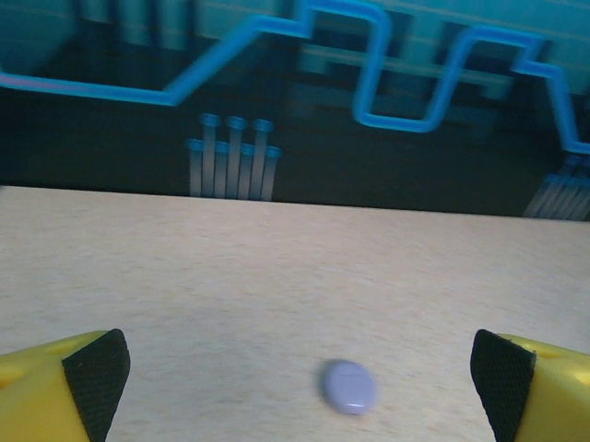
Query: How far is the surface at <195, 170> from me, looking through this camera?
Result: Approx. 0.539 m.
Query: Estimate depth: the surface at <346, 410>.
Result: Approx. 0.312 m.
Query: Tell me if the surface at <108, 351> is nearer to the camera than 0.15 m. Answer yes or no.
Result: Yes.
Query: Tell me which of the surface at <319, 362> and the surface at <29, 367> is more distant from the lens.
Result: The surface at <319, 362>.
Query: Need depth of the surface at <200, 300> from the camera.
Result: Approx. 0.399 m.
Query: depth from camera for the surface at <559, 94>
Result: Approx. 0.541 m.
